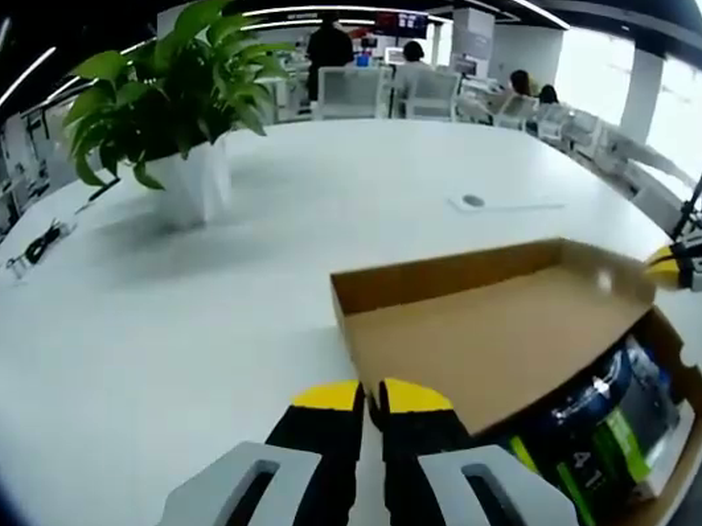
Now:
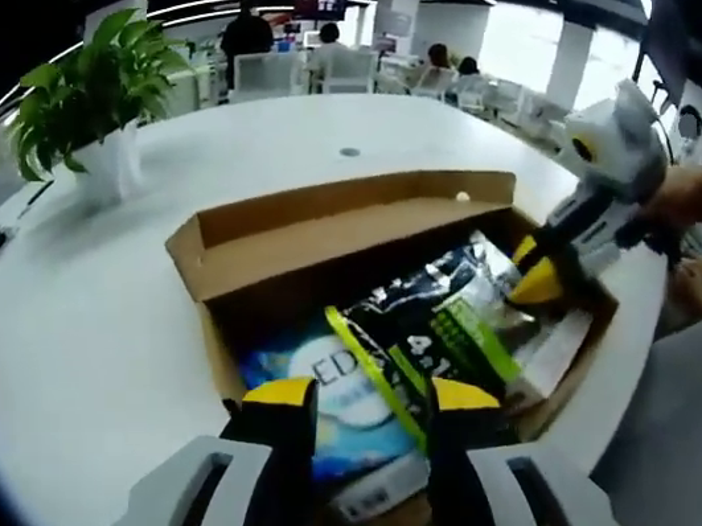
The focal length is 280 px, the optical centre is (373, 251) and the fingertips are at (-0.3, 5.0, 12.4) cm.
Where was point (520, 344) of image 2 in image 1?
[651, 447]
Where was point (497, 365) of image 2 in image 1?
[633, 470]
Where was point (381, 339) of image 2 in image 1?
[552, 457]
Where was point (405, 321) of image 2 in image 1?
[573, 437]
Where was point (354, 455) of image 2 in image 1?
out of view
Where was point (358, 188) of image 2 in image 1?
[503, 258]
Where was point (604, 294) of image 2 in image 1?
out of view
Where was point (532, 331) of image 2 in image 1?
[661, 434]
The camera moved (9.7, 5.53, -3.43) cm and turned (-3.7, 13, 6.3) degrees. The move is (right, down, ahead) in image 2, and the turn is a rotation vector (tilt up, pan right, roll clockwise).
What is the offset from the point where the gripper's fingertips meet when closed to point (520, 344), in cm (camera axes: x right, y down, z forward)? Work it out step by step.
Same point in image 1: (651, 447)
Lens distortion: too large to triangulate
Depth ~ 17.8 cm
Right of the camera ~ 10.8 cm
Down from the camera ~ 6.9 cm
Offset = (right, down, depth) - fingertips = (10.8, 6.9, 17.8) - (-0.3, 5.0, 12.4) = (11.1, 1.9, 5.4) cm
Between the fingers? no
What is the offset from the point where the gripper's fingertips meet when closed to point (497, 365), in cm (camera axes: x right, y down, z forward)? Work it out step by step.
Same point in image 1: (633, 470)
Lens distortion: too large to triangulate
Depth ~ 16.9 cm
Right of the camera ~ 8.6 cm
Down from the camera ~ 7.9 cm
Offset = (right, down, depth) - fingertips = (8.6, 7.9, 16.9) - (-0.3, 5.0, 12.4) = (8.9, 2.9, 4.5) cm
Between the fingers? no
